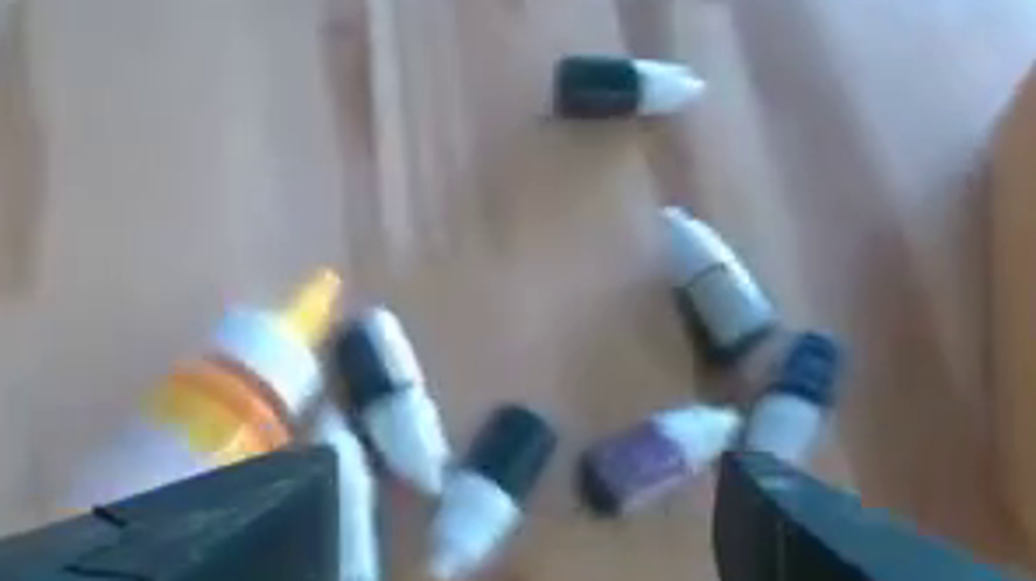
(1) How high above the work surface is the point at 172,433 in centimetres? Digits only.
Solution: 3.4
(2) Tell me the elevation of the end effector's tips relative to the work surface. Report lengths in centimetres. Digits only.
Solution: 17.1
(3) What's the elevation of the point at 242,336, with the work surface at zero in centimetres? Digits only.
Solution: 3.0
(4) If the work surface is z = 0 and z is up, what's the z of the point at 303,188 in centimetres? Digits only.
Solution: 0.0
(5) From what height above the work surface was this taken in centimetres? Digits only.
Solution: 27.0
